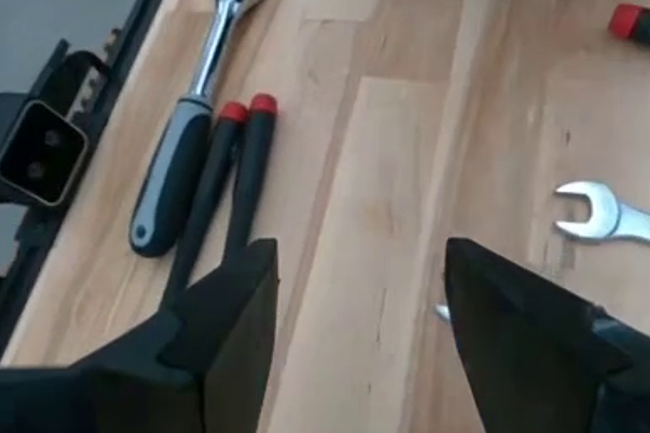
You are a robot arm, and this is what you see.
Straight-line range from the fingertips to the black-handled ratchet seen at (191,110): 18.4 centimeters.
